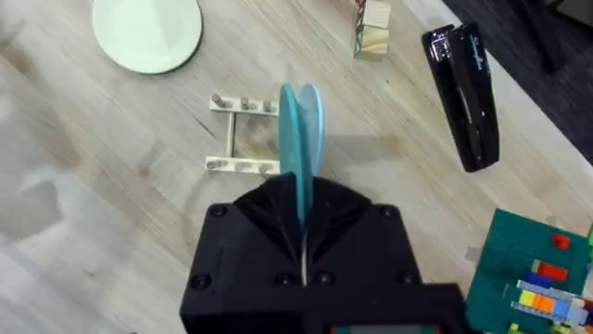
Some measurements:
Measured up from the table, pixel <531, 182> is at 0 centimeters.
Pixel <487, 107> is 5 centimeters above the table.
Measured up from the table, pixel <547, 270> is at 2 centimeters.
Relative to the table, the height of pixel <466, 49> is 6 centimeters.
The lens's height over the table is 40 centimeters.
